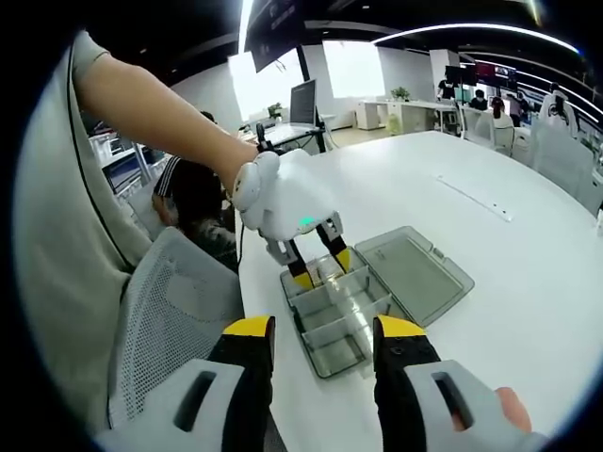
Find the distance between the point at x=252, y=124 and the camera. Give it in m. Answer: 2.475
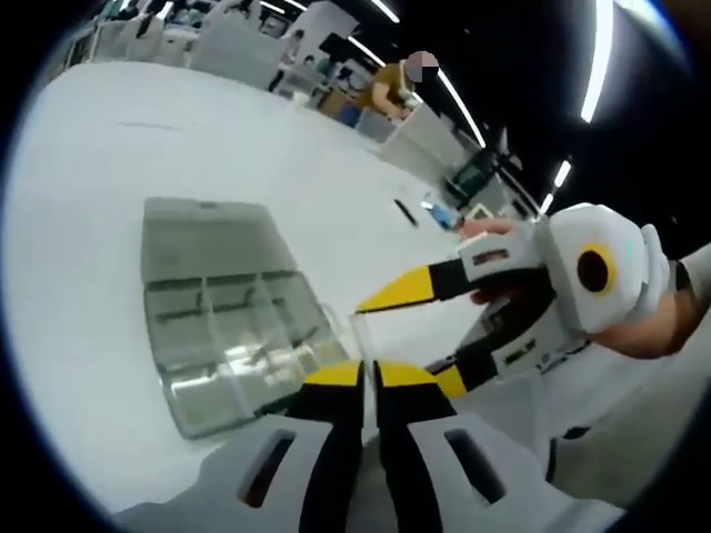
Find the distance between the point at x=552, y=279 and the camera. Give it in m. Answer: 0.118
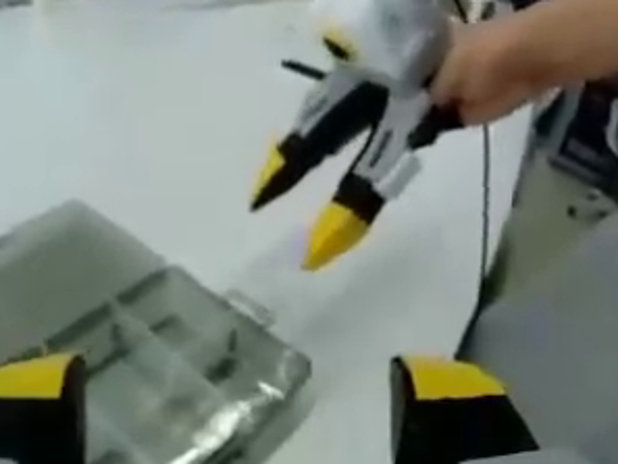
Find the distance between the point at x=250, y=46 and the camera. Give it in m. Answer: 0.831
